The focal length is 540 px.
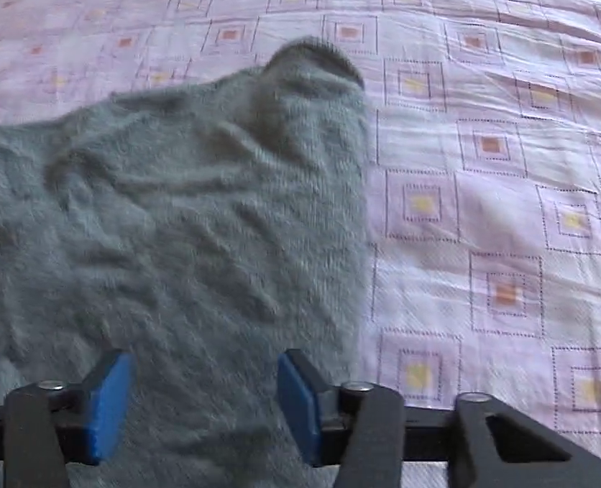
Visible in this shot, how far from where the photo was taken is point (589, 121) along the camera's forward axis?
26.6 centimetres

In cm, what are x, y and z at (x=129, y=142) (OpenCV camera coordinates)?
(-7.8, -4.7, 23.7)

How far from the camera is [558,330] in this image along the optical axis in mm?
207

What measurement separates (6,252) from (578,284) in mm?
249

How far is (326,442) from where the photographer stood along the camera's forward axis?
9.2cm

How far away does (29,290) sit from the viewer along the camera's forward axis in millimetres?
192

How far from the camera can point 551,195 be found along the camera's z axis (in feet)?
0.795

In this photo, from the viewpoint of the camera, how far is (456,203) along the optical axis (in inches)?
9.71

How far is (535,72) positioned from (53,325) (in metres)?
0.287

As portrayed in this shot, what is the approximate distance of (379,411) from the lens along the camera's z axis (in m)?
0.090

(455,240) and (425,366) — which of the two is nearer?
(425,366)

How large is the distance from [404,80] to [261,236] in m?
0.158

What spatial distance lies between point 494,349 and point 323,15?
23.6 centimetres

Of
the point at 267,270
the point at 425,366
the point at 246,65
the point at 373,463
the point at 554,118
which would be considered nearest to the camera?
the point at 373,463

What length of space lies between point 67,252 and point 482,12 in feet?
0.960

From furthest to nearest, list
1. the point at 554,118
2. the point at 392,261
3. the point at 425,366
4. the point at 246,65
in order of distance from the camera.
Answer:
1. the point at 246,65
2. the point at 554,118
3. the point at 392,261
4. the point at 425,366

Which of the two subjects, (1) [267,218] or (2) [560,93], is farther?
(2) [560,93]

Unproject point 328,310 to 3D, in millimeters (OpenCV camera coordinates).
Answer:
(9, 22, 176)

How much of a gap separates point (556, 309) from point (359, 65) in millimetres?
176

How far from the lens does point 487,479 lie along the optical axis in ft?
0.218

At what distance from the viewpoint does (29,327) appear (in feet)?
0.606

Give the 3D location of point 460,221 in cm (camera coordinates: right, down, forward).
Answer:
(7.4, -1.0, 24.1)

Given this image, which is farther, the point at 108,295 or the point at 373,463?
the point at 108,295
